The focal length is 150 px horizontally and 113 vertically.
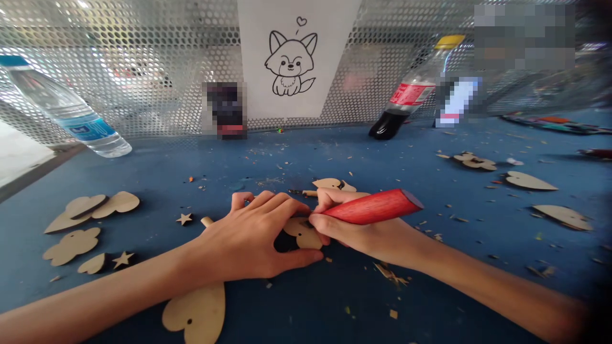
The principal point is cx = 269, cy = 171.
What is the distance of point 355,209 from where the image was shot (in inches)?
5.41

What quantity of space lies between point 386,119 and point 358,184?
0.842ft

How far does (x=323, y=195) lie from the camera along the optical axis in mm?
178

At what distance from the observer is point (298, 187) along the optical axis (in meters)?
0.27

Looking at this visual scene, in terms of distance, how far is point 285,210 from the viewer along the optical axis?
0.565 ft

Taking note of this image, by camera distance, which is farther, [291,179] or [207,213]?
[291,179]

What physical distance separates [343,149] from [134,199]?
444mm

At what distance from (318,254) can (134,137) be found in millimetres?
576

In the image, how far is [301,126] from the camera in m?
0.47

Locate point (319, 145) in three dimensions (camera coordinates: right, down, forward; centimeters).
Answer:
(12.9, -8.9, 39.3)

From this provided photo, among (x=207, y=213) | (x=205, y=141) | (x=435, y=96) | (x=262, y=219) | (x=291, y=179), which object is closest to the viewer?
(x=262, y=219)

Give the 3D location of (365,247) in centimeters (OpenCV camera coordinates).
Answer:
(8.5, 8.9, 13.3)

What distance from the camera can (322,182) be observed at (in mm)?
278

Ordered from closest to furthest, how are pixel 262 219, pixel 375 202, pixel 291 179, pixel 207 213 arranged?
1. pixel 375 202
2. pixel 262 219
3. pixel 207 213
4. pixel 291 179

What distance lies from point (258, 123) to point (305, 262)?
0.42 m

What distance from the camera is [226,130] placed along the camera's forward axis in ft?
1.40

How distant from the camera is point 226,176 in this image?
29.9 cm

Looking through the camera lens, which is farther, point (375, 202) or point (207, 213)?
point (207, 213)

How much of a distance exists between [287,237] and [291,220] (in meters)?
0.03

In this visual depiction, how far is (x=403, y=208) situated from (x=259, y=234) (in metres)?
0.12

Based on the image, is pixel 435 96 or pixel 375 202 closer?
pixel 375 202

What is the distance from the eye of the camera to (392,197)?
0.12 metres

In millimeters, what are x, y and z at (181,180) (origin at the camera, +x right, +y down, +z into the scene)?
(-168, 24, 290)
